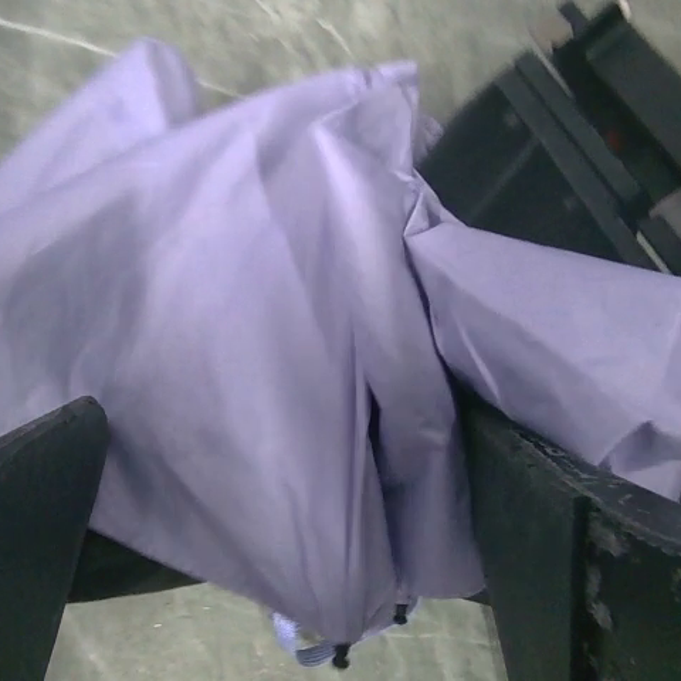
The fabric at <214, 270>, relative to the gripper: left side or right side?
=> left
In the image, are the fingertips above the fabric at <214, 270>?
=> no
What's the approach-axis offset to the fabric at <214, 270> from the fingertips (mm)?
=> 19 mm
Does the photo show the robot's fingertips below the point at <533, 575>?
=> no
